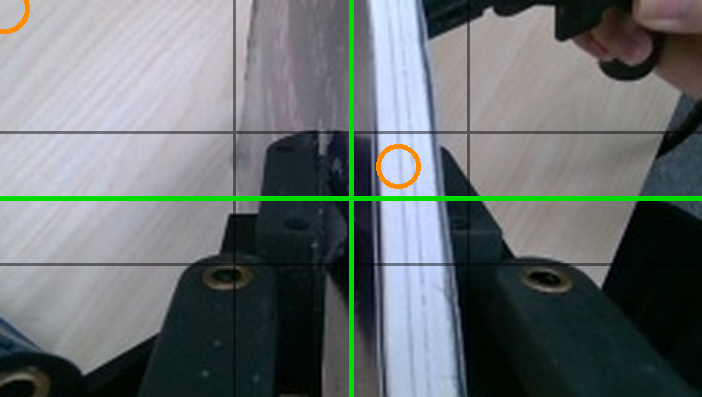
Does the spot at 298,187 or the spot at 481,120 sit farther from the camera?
The spot at 481,120, I'd say.

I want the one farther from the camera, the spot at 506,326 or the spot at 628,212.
Looks like the spot at 628,212.

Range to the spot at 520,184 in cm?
Roughly 37.2 centimeters from the viewpoint.

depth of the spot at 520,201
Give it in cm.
36.8 centimeters from the camera.

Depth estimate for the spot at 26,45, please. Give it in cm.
34.4 centimeters, roughly.

